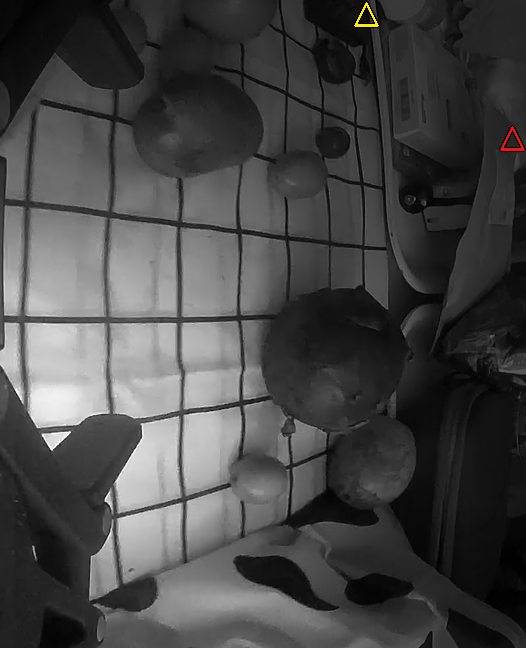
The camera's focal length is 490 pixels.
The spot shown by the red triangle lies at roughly 15.3 in from the camera.
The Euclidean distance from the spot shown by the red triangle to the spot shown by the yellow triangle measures 6.9 in.
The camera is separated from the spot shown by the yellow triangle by 13.5 in.
